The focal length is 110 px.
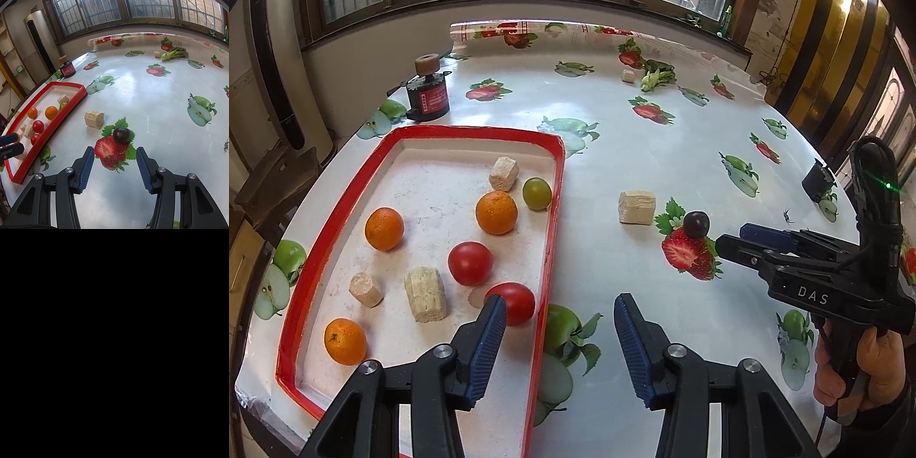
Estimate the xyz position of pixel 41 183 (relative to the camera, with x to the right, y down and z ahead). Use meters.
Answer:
(-0.053, 0.049, 0.053)

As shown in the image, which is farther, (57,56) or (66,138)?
(57,56)

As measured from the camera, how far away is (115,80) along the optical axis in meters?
0.293

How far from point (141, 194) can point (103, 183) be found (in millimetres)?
56

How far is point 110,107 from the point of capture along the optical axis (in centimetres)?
22.7

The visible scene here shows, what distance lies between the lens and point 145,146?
0.156 metres

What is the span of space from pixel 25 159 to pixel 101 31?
1.564 metres

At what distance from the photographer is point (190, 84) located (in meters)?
0.226

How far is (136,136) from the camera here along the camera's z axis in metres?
0.171

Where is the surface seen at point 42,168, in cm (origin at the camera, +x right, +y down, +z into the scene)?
(-14.5, 10.5, 16.1)

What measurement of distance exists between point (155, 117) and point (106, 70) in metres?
0.245

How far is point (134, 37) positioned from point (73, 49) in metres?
1.580

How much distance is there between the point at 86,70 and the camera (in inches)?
15.55

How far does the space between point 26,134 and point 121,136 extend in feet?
0.781

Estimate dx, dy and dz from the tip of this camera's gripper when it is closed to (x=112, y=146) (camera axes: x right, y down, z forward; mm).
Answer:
(-5, 7, 42)

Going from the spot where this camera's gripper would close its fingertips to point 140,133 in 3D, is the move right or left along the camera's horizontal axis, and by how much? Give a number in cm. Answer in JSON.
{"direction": "right", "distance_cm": 4.2}

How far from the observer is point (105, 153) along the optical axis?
0.534 ft

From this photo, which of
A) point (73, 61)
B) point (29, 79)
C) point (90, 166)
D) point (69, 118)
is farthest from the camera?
point (29, 79)

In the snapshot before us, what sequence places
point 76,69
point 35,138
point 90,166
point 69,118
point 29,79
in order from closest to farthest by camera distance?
point 90,166, point 35,138, point 69,118, point 76,69, point 29,79

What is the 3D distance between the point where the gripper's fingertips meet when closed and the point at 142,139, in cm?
5.8

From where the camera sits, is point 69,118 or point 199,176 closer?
point 199,176

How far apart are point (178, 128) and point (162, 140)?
40 mm

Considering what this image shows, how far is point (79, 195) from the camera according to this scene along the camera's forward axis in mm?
123

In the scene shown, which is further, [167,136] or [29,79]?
[29,79]

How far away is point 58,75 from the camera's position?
0.418m

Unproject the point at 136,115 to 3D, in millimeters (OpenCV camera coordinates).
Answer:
(42, 2, 198)

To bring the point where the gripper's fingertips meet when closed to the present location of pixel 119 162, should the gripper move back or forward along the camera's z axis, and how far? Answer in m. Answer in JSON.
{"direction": "forward", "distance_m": 0.022}
